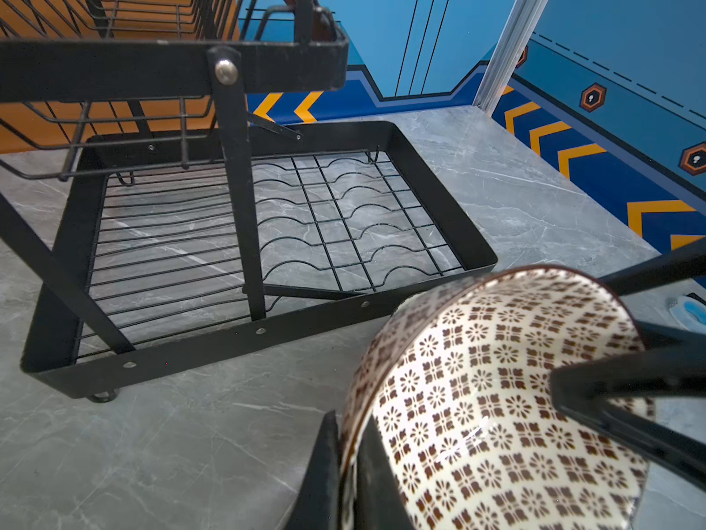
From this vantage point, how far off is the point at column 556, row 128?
Roughly 64.8 cm from the viewpoint.
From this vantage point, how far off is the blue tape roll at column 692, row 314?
Roughly 40.9 cm from the viewpoint.
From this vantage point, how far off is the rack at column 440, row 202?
Roughly 39.3 cm from the viewpoint.
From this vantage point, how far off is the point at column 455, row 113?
Roughly 68.5 cm from the viewpoint.
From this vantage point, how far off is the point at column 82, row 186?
Roughly 31.4 cm from the viewpoint.
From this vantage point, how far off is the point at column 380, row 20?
Roughly 52.9 cm from the viewpoint.
